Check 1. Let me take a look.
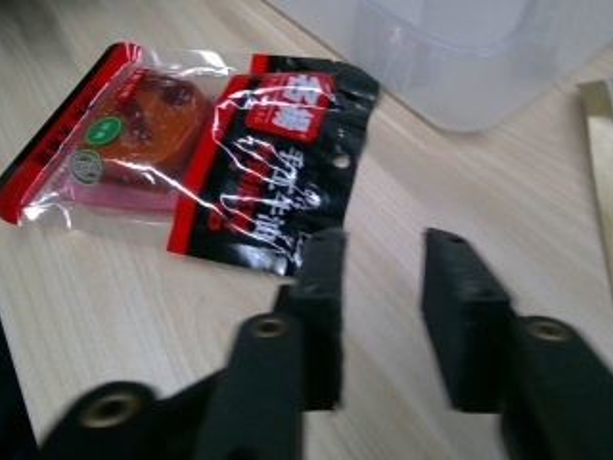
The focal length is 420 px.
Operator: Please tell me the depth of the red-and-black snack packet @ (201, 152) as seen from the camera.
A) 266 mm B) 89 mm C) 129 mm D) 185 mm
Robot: D)
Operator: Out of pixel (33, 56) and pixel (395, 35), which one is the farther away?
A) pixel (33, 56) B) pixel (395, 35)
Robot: A)
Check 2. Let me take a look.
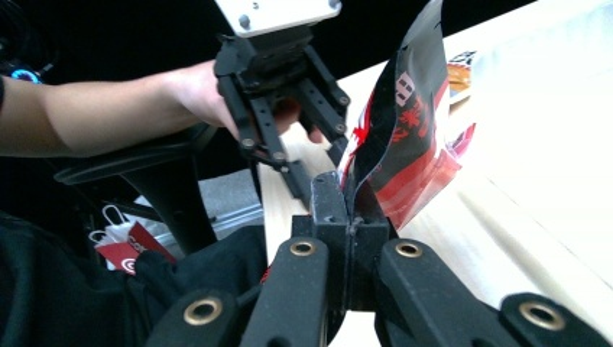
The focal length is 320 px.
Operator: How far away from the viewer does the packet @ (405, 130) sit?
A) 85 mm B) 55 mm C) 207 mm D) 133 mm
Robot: A)
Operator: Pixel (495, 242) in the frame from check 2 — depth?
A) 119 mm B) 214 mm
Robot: B)
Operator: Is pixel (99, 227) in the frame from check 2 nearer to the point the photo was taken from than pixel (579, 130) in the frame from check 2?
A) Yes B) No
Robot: B)
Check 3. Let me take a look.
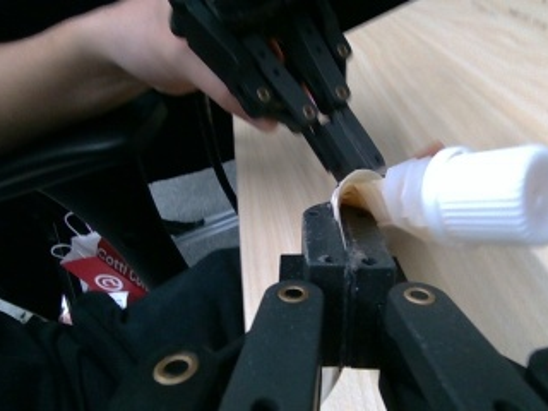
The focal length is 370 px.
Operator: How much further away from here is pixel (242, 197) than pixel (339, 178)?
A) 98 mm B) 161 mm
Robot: A)
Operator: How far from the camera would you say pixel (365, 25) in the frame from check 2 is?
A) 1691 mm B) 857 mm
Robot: B)
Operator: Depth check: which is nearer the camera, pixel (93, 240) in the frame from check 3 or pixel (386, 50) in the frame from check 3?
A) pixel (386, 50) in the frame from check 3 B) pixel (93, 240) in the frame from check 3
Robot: A)
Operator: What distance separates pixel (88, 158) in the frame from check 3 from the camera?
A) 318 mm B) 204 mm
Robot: A)
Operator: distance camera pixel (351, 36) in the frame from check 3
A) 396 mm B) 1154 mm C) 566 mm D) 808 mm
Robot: A)
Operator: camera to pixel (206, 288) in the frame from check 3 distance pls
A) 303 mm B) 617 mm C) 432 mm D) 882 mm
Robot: A)
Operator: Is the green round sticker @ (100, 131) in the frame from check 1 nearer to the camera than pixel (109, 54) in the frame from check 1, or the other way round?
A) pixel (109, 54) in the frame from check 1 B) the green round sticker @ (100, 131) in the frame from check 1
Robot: B)
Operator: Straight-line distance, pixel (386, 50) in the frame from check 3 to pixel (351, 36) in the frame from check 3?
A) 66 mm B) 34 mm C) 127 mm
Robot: A)
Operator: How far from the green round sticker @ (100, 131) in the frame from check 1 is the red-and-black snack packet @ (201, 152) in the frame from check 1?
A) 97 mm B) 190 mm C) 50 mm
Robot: C)
